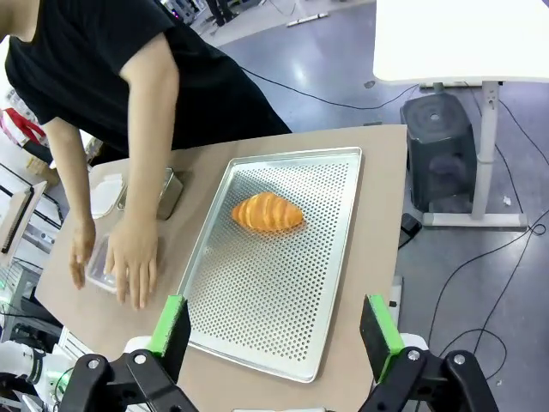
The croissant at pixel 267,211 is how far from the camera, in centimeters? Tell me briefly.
Estimated at 52.9 cm.
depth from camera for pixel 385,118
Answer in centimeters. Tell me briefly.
About 176.1 cm.
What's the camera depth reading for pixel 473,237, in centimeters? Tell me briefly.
117.3 cm from the camera.
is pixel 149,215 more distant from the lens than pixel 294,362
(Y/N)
Y
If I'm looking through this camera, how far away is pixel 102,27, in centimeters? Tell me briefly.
I'd say 43.1 cm.
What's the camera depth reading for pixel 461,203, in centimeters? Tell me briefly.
Roughly 127.7 cm.
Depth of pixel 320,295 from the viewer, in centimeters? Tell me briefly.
It's about 44.7 cm away.
